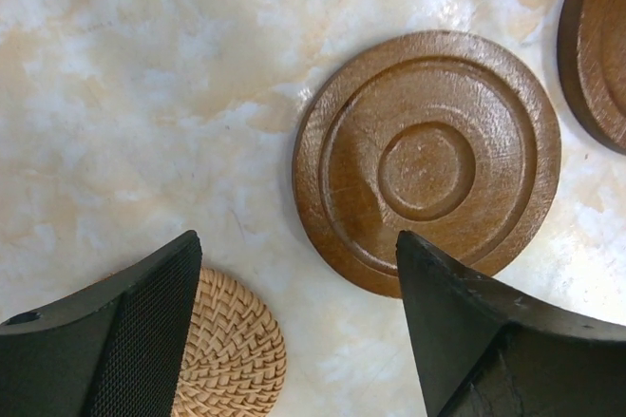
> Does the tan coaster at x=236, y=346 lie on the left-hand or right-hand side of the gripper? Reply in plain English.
For alignment with the tan coaster at x=236, y=346, the direction of travel is left.
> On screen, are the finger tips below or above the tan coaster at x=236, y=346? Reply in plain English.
The finger tips appear above the tan coaster at x=236, y=346 in the camera image.
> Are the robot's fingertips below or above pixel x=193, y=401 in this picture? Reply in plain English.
In the picture, the robot's fingertips are above pixel x=193, y=401.
